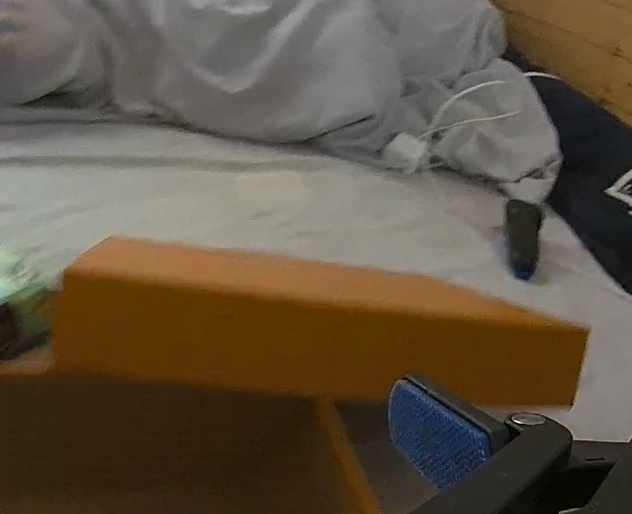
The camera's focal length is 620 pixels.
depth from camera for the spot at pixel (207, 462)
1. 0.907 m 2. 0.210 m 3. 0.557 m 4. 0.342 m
4. 0.342 m
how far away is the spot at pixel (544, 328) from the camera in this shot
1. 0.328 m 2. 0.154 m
1. 0.328 m
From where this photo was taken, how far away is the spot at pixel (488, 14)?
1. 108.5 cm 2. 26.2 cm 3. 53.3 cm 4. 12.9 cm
1. 108.5 cm
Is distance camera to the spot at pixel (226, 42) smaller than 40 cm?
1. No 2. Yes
1. No
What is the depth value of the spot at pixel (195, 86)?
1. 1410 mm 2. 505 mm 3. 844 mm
3. 844 mm
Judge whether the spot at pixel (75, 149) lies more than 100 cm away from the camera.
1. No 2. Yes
1. No
